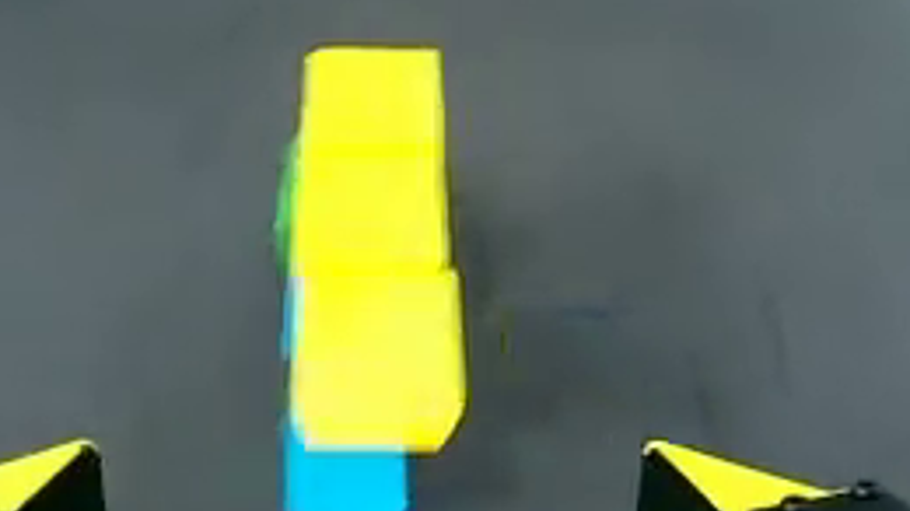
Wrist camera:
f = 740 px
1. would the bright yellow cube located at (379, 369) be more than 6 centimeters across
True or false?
false
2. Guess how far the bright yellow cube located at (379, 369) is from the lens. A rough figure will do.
5 inches
